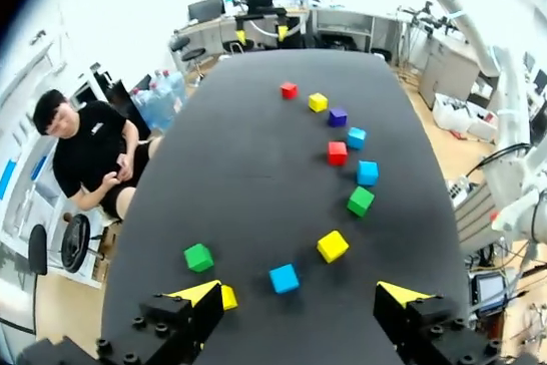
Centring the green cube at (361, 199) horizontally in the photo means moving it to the left.
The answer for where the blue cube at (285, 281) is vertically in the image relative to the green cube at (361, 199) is down.
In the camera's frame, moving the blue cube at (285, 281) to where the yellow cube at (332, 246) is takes 6.3 cm right, 4.3 cm up and 2.0 cm forward.
